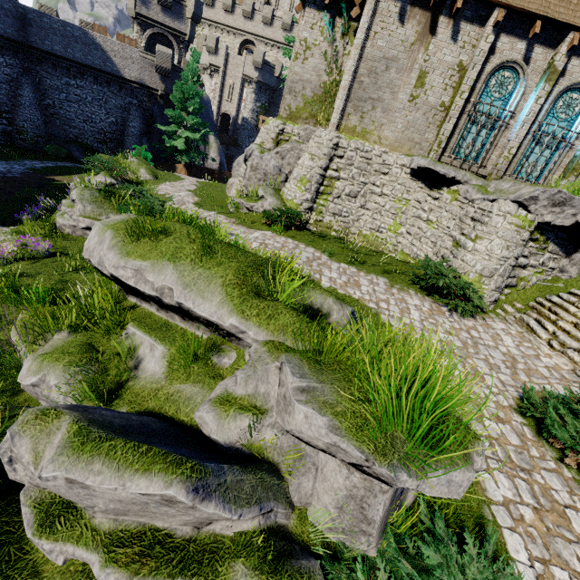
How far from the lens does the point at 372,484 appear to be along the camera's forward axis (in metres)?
2.85

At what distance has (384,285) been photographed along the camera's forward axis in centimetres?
966

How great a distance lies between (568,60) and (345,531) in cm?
1818

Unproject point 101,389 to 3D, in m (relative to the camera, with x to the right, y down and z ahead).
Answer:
(-3.41, 1.80, 5.27)

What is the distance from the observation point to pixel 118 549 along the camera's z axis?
95.8 inches

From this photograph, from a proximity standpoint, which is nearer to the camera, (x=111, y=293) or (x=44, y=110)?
(x=111, y=293)

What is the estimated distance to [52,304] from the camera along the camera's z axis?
8047 millimetres

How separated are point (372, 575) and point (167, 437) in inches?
101

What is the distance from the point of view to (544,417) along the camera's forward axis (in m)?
5.53

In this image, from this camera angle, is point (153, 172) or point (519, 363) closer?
point (519, 363)

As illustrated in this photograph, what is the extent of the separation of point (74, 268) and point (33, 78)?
2786cm

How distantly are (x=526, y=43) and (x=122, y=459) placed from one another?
60.0 ft

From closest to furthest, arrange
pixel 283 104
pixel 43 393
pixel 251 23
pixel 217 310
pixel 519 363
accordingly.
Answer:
pixel 217 310
pixel 43 393
pixel 519 363
pixel 283 104
pixel 251 23

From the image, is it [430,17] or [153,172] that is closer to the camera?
[430,17]

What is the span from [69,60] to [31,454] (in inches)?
1393

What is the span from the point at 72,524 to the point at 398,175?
14786 mm

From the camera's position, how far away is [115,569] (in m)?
2.32

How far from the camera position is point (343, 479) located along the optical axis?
3.05 m

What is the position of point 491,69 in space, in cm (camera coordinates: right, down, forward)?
(839, -918, 1207)

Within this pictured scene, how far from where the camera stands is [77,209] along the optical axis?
10766 mm

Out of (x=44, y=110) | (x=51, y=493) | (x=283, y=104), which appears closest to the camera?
(x=51, y=493)

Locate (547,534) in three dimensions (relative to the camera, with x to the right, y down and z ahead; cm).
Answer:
(350, 332, 394)

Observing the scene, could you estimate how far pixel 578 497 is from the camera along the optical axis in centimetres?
459
